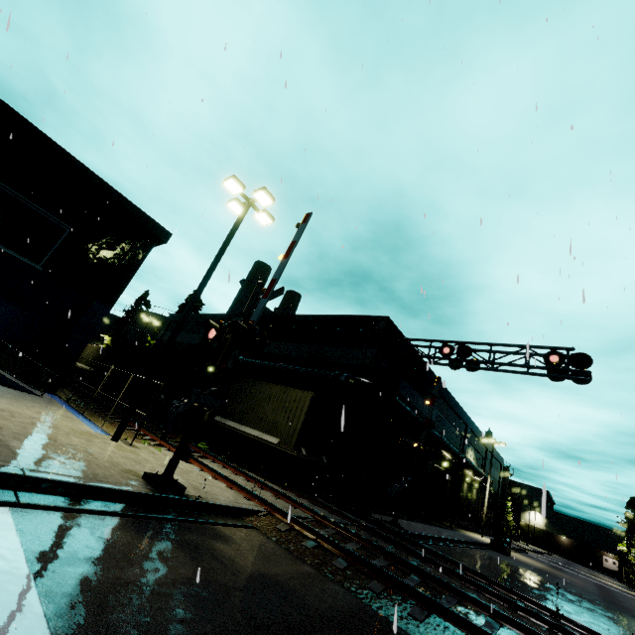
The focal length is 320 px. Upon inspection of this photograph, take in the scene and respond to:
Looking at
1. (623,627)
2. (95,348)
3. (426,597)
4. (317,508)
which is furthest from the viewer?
(95,348)

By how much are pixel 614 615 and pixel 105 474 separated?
23.7 m

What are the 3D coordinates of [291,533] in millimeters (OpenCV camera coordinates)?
(-600, 4922, 7242)

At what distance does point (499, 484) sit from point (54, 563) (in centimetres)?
5877

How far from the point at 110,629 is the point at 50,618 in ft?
1.60

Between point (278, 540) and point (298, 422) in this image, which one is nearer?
point (278, 540)

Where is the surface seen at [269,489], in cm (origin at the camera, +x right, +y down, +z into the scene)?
(-165, 590, 1088)

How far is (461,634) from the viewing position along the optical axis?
16.9ft

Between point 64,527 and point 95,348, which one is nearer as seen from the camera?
point 64,527

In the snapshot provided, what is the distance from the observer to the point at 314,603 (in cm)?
470

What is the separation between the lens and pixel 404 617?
5.17m

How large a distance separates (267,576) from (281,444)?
9.46 m

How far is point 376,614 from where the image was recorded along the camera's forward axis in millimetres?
5148

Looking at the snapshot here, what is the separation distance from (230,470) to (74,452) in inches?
268

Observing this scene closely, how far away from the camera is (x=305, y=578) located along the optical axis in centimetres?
548

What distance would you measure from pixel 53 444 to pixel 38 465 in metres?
1.92

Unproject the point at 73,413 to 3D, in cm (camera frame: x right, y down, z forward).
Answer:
(-957, 376, 1248)

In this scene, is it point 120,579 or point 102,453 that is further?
point 102,453

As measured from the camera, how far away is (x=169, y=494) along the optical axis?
619 centimetres

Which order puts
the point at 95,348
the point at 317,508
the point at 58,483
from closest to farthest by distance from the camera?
the point at 58,483 → the point at 317,508 → the point at 95,348

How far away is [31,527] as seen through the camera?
12.6 feet

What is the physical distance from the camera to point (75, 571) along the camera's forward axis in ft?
11.0

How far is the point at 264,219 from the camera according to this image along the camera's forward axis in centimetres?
1370
